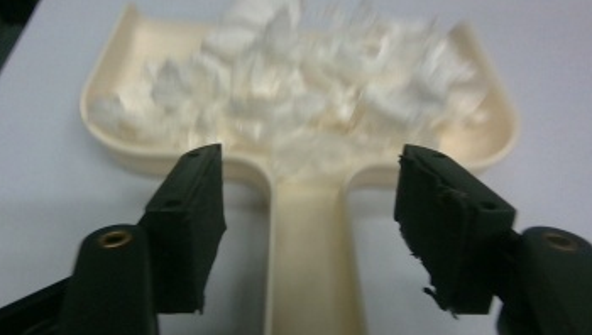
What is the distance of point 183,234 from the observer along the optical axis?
0.071 m

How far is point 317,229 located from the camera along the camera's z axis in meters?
0.135

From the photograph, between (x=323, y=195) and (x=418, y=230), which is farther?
(x=323, y=195)

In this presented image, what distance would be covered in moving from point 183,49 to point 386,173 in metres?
0.123

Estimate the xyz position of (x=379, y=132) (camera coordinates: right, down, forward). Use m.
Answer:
(0.034, -0.014, 0.153)

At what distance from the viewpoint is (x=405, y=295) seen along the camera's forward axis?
0.126 m

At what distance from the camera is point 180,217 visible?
7.0 cm

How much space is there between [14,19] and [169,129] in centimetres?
139.3

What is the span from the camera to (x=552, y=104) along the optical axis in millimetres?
189

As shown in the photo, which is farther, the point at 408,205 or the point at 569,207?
the point at 569,207

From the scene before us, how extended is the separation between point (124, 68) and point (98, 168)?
61 millimetres

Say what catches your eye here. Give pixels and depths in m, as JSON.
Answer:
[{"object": "dustpan handle", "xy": [315, 280], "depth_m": 0.124}]

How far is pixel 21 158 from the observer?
0.144 meters

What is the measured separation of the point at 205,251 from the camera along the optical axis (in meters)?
0.081

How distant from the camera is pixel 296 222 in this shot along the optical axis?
0.445ft

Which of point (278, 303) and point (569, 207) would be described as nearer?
point (278, 303)

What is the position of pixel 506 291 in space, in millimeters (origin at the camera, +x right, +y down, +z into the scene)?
(39, 23, 70)

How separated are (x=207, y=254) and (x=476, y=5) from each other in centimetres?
24.1
